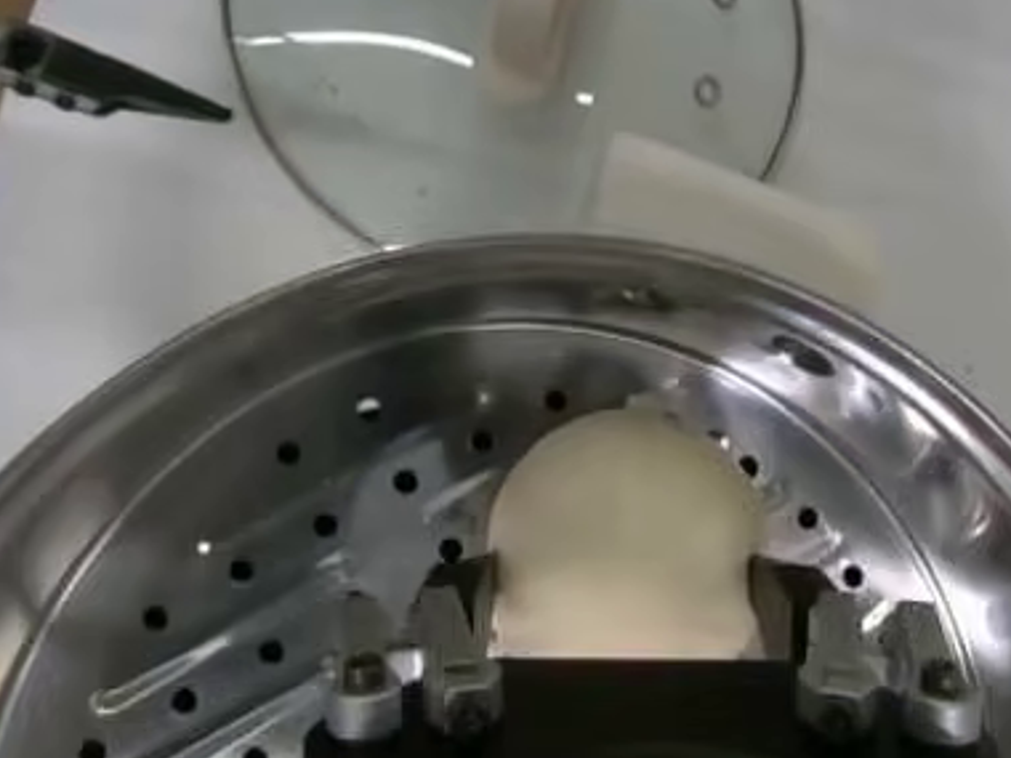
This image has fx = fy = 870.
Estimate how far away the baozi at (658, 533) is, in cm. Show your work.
Real size: about 7.1 cm
Endpoints: (488, 533), (759, 533)
Apparent size = 759 - 488 = 271 px
Depth = focal length * real size / apparent size = 870 * 7.1 / 271 = 22.8 cm
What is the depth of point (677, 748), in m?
0.136
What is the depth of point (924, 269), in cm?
44.8
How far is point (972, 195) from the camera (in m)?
0.459
